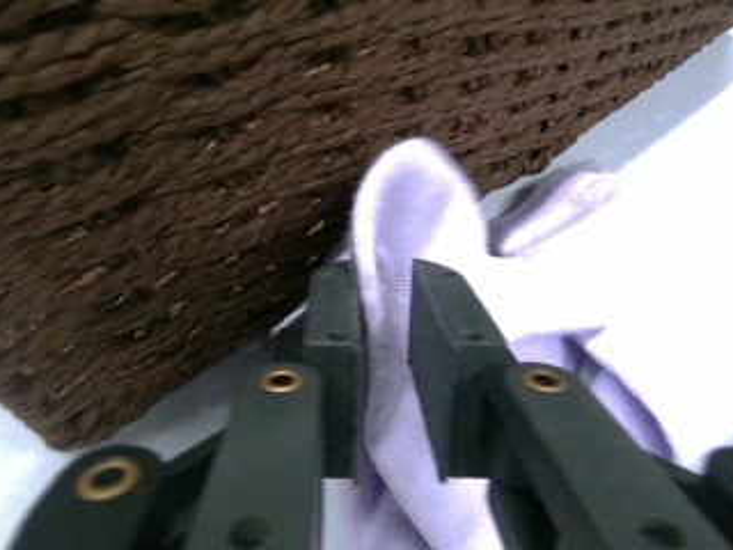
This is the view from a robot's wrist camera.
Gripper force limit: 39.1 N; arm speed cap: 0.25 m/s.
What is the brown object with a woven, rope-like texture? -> A woven basket
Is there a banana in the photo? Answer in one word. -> No
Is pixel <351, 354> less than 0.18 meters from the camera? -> yes
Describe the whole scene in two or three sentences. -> A dark gripper with brass-coloured fittings reaches in from the bottom of the view, with a pale lilac cloth between its fingers. A brown woven basket fills the upper left, and everything rests on a white surface.
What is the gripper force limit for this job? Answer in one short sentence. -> The gripper force limit is 39.1 N.
